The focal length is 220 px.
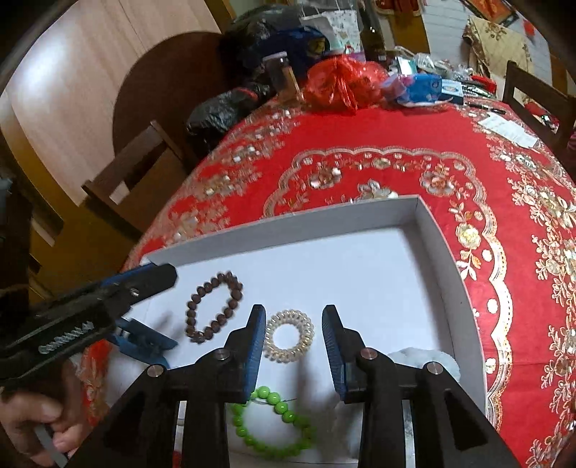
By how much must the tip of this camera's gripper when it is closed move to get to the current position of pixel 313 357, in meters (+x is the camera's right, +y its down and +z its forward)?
(0.017, 0.040, 0.026)

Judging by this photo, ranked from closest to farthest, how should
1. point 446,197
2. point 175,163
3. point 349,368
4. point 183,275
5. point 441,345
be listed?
point 349,368 < point 441,345 < point 446,197 < point 183,275 < point 175,163

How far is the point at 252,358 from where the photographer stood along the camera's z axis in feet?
0.270

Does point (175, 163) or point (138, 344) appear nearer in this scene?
point (138, 344)

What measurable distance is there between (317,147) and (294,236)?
0.673 feet

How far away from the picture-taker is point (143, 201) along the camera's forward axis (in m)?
0.642

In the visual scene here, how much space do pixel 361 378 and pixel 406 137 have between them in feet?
1.199

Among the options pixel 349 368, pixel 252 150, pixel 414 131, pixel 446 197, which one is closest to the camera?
pixel 349 368

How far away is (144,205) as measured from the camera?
64.9 cm

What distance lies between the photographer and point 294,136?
401 mm

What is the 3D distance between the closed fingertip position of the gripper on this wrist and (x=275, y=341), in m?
0.056

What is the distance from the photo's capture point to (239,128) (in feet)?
1.828

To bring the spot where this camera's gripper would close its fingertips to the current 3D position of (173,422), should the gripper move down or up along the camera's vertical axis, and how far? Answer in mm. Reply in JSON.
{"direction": "down", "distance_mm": 22}

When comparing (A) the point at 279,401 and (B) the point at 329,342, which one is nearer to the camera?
(B) the point at 329,342

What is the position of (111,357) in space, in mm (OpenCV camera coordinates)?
(-260, 149, 221)

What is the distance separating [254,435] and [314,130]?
47.4cm

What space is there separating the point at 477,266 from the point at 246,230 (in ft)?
0.752

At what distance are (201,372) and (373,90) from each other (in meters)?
0.576

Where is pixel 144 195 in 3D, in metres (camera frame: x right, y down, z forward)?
(-0.510, -0.214, 0.648)

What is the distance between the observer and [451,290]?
129mm

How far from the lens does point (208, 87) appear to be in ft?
2.889

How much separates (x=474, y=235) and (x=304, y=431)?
22.7 cm

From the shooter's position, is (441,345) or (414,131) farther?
(414,131)

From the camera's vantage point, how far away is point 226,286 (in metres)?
0.224

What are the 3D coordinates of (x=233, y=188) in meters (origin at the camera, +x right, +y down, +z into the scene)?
(-0.091, -0.110, 0.346)

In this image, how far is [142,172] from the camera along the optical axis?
688 mm

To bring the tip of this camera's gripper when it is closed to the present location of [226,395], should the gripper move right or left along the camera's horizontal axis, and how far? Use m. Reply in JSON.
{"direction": "left", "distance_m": 0.022}
